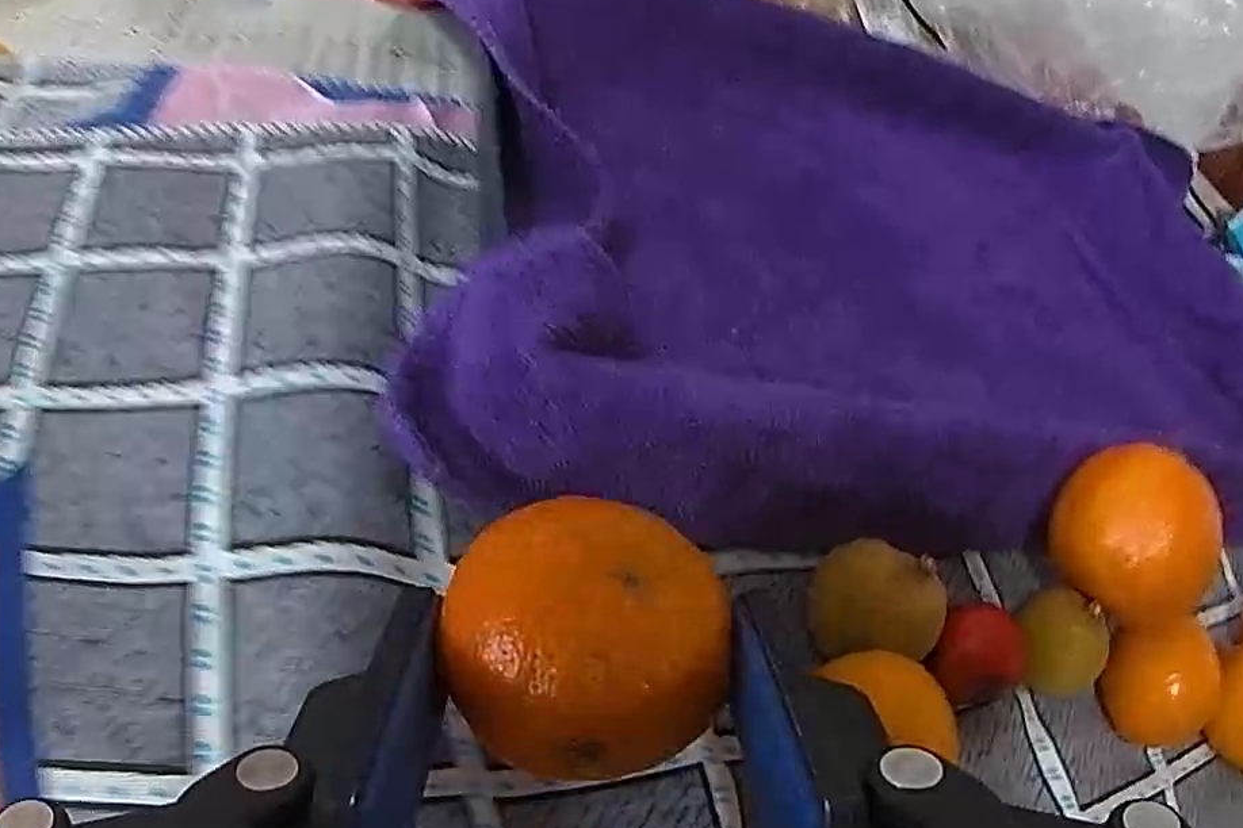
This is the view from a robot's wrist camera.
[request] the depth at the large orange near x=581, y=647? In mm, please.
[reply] approx. 100 millimetres
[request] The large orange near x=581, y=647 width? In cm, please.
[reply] approx. 3.8 centimetres
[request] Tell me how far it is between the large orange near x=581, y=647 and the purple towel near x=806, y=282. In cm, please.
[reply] approx. 15.5 centimetres
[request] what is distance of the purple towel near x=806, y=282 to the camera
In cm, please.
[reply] approx. 22.6 centimetres
